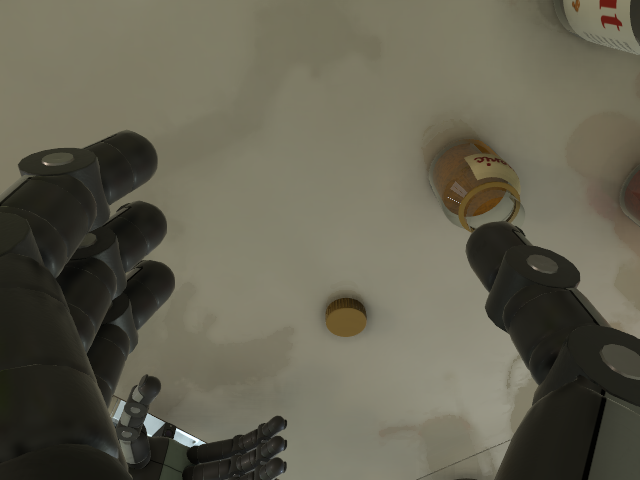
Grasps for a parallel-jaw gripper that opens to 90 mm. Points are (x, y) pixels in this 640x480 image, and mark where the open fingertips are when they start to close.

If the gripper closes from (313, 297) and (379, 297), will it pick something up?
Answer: No

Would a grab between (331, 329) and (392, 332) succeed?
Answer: No

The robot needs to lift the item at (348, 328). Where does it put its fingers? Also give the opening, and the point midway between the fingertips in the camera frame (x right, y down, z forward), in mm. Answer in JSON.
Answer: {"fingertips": [[314, 316], [377, 311]], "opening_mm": 60, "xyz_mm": [25, 71, 394]}

